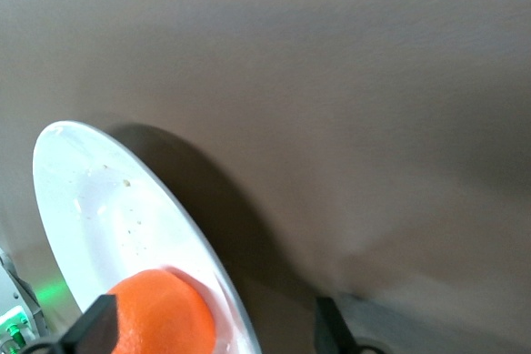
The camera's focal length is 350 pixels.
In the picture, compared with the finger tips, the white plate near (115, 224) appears higher.
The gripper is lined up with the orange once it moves 0.029 m left and 0.029 m down.
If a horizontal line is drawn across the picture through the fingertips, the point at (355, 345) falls below it.
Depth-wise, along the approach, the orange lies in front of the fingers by 0.012 m.
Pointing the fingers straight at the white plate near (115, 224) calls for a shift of 0.076 m left and 0.019 m up.
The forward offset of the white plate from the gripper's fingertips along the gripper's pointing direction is 0.082 m.
